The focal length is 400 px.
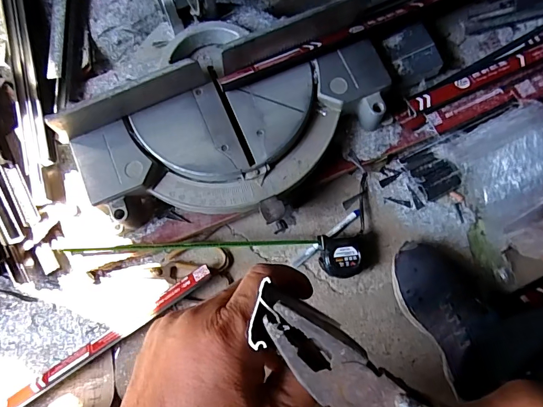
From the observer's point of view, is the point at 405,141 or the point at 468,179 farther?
the point at 405,141

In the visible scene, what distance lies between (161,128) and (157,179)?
0.250 ft

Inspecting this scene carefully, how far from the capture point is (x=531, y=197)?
0.581 metres

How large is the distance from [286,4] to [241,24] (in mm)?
163

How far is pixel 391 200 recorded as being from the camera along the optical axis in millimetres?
684

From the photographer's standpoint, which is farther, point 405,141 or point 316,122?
point 405,141

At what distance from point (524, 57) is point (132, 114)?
0.612 meters

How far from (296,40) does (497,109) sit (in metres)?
0.337

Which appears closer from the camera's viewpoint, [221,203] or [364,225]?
[221,203]

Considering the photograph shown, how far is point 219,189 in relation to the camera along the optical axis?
0.584 metres

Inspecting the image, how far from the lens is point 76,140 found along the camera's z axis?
0.578 meters

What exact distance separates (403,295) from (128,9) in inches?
26.17

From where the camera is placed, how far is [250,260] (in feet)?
2.140

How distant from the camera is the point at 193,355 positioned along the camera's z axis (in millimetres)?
194

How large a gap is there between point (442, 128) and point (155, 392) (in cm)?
59.1

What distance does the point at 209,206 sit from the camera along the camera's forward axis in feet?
1.904

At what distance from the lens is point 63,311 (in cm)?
63.2

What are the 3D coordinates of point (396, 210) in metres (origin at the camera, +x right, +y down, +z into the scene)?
(0.207, 0.011, 0.680)

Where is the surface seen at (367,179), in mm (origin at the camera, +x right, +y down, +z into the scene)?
(162, -41, 688)

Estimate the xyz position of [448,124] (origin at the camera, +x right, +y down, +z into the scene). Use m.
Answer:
(0.276, -0.125, 0.645)

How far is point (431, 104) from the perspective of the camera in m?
0.631
